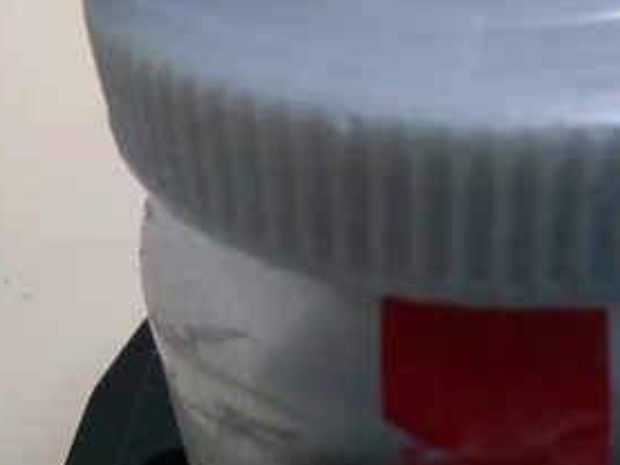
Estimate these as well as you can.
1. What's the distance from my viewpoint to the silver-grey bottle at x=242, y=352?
2.7 in
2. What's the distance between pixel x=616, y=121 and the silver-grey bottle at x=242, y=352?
1.3 in
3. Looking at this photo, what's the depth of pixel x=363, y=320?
2.4 in
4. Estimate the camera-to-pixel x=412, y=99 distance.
2.0 in
